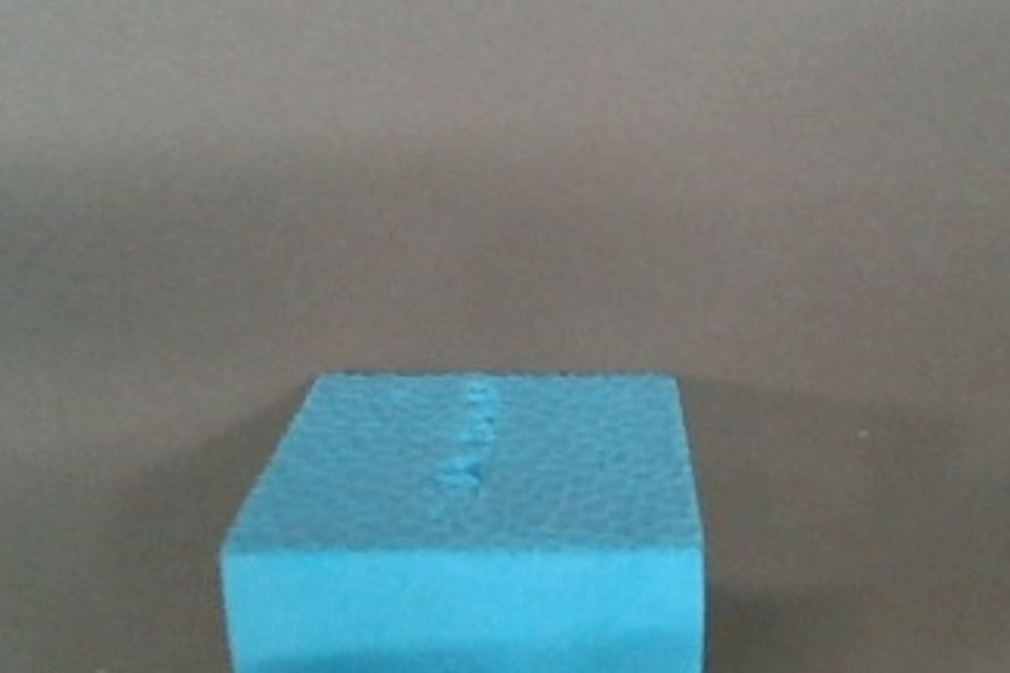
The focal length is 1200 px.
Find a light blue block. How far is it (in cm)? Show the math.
Pixel: (477, 652)
Edge pixels: (233, 654), (702, 654)
Apparent span = 702 − 233 = 469 px
Real span ≈ 5.6 cm
Distance from the camera = focal length × real span / apparent span = 1200 × 5.6 / 469 = 14.3 cm
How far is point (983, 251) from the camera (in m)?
0.187
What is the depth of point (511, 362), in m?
0.194
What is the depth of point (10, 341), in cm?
19.3
